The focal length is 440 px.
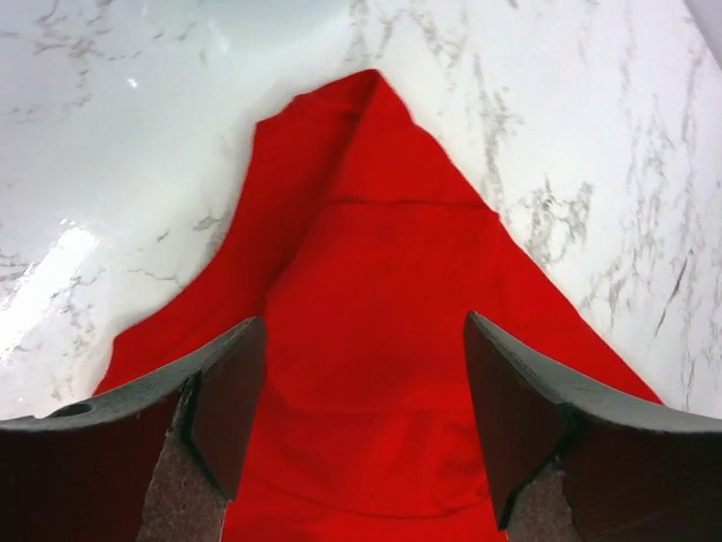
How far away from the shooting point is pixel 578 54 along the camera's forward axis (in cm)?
34.5

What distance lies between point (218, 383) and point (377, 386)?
155 millimetres

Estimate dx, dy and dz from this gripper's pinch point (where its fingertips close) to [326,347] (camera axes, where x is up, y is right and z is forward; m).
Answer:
(-0.020, -0.020, 0.080)

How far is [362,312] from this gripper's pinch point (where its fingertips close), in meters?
0.091

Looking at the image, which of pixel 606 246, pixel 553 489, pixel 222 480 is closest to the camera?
pixel 553 489

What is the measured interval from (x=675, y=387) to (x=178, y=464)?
48.1cm

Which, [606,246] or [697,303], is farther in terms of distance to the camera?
[697,303]

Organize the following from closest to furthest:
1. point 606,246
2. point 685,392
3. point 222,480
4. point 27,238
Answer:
point 222,480
point 27,238
point 606,246
point 685,392

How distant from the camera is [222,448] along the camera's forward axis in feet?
0.344

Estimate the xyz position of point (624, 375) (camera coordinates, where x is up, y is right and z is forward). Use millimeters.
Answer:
(-87, 217, 370)

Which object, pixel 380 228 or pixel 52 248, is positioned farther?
pixel 380 228

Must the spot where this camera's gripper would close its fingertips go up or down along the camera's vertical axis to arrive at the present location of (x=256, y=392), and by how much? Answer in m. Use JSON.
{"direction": "down", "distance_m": 0.018}

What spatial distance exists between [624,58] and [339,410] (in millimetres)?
373

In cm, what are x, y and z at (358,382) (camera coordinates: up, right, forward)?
(-5.9, -0.5, 24.0)

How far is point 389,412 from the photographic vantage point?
266mm

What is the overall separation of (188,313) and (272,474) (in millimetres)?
94

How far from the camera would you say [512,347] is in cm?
11.1

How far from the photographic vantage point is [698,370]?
43.9 cm

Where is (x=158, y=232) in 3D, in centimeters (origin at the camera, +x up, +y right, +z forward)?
(2.0, -10.2, 21.4)

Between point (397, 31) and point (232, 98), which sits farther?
point (397, 31)

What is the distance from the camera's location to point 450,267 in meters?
0.276

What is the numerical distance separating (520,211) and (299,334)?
0.193 metres

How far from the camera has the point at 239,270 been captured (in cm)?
22.7

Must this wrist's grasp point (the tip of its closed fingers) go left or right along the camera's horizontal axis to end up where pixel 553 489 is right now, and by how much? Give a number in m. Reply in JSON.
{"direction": "right", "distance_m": 0.035}

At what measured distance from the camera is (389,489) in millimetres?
270

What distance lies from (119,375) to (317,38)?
0.667ft

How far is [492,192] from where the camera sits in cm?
31.0
